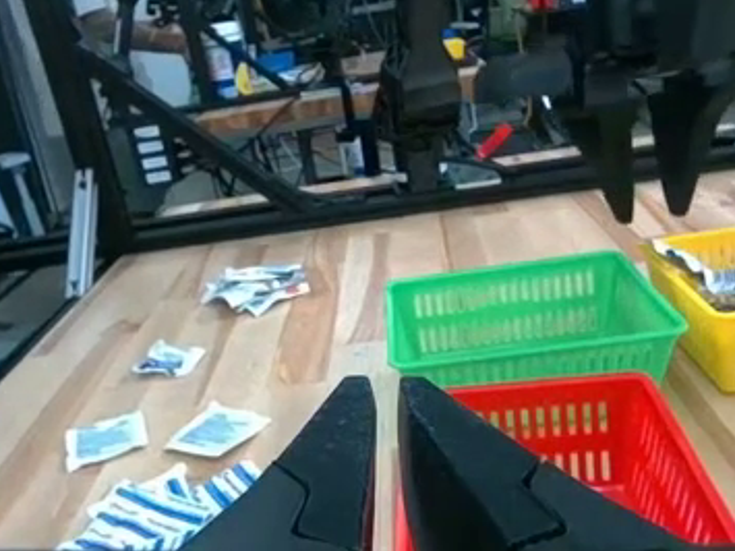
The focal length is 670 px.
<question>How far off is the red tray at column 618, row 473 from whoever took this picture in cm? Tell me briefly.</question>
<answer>Somewhere near 30.7 cm.</answer>
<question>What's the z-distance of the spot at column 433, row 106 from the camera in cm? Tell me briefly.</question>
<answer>About 69.6 cm from the camera.</answer>
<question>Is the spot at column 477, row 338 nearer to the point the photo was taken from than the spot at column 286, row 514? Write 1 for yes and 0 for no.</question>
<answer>0</answer>
